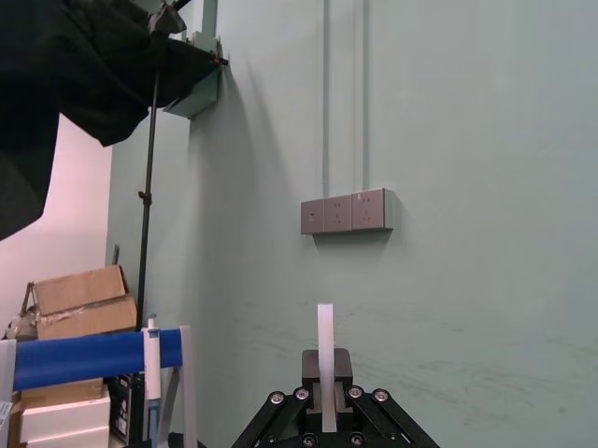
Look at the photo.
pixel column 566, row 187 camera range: 573 mm
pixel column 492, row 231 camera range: 650 mm
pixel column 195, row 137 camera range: 1549 mm
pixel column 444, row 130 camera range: 729 mm
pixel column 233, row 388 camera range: 1222 mm
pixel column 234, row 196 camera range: 1284 mm
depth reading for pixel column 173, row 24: 1102 mm
